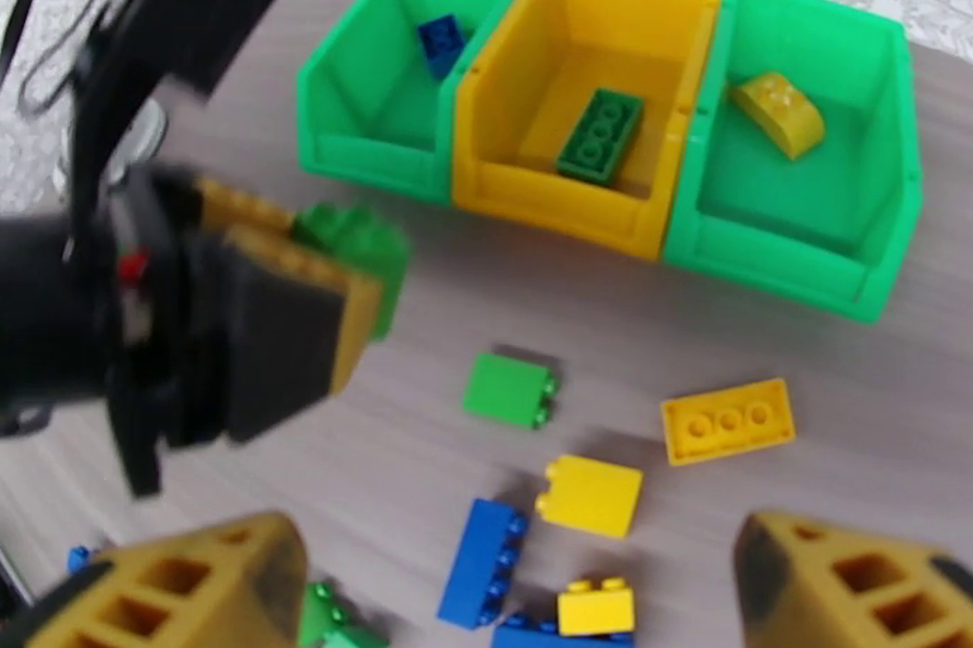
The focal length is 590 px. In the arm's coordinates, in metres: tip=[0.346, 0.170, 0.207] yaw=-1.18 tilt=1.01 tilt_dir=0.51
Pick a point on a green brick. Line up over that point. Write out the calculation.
Green brick: at (594, 150)
Where the gripper would land: (610, 554)
Offset right in the image ~ 0.007 m (measured parallel to the ground, though from here the point appears left of the landing spot)
Offset up in the image ~ 0.219 m
Image right, in the arm's axes = (cos(yaw), sin(yaw)) = (cos(-1.18), sin(-1.18)) = (0.381, -0.925)
Image up, in the arm's axes = (-sin(yaw), cos(yaw)) = (0.925, 0.381)
Move = offset right * image right + offset up * image up = 0.007 * (0.381, -0.925) + 0.219 * (0.925, 0.381) = (0.205, 0.077) m
Goal = tip + move = (0.346, 0.170) + (0.205, 0.077) = (0.551, 0.247) m
Distance to move = sqrt(0.205**2 + 0.077**2) = 0.219 m
Lined up before the move (within 0.02 m)? 0.219 >= 0.02, so no
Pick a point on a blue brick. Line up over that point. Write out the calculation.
Blue brick: at (478, 585)
Where the gripper would land: (610, 554)
Offset right in the image ~ -0.058 m
Offset up in the image ~ -0.014 m
Image right, in the arm's axes = (cos(yaw), sin(yaw)) = (cos(-1.18), sin(-1.18)) = (0.381, -0.925)
Image up, in the arm's axes = (-sin(yaw), cos(yaw)) = (0.925, 0.381)
Move = offset right * image right + offset up * image up = -0.058 * (0.381, -0.925) + (-0.014) * (0.925, 0.381) = (-0.035, 0.048) m
Goal = tip + move = (0.346, 0.170) + (-0.035, 0.048) = (0.311, 0.218) m
Distance to move = sqrt((-0.035)**2 + 0.048**2) = 0.059 m
Lined up before the move (within 0.02 m)? 0.059 >= 0.02, so no
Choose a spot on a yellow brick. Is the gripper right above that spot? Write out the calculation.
Yellow brick: at (587, 609)
Where the gripper would land: (610, 554)
Offset right in the image ~ -0.008 m
Offset up in the image ~ -0.026 m
Image right, in the arm's axes = (cos(yaw), sin(yaw)) = (cos(-1.18), sin(-1.18)) = (0.381, -0.925)
Image up, in the arm's axes = (-sin(yaw), cos(yaw)) = (0.925, 0.381)
Move = offset right * image right + offset up * image up = -0.008 * (0.381, -0.925) + (-0.026) * (0.925, 0.381) = (-0.027, -0.003) m
Goal = tip + move = (0.346, 0.170) + (-0.027, -0.003) = (0.319, 0.167) m
Distance to move = sqrt((-0.027)**2 + (-0.003)**2) = 0.027 m
Lined up (within 0.02 m)? 0.027 >= 0.02, so no
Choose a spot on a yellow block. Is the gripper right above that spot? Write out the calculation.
Yellow block: at (712, 425)
Where the gripper would land: (610, 554)
Offset right in the image ~ 0.054 m
Offset up in the image ~ 0.060 m
Image right, in the arm's axes = (cos(yaw), sin(yaw)) = (cos(-1.18), sin(-1.18)) = (0.381, -0.925)
Image up, in the arm's axes = (-sin(yaw), cos(yaw)) = (0.925, 0.381)
Move = offset right * image right + offset up * image up = 0.054 * (0.381, -0.925) + 0.060 * (0.925, 0.381) = (0.076, -0.027) m
Goal = tip + move = (0.346, 0.170) + (0.076, -0.027) = (0.422, 0.143) m
Distance to move = sqrt(0.076**2 + (-0.027)**2) = 0.081 m
Lined up (within 0.02 m)? 0.081 >= 0.02, so no
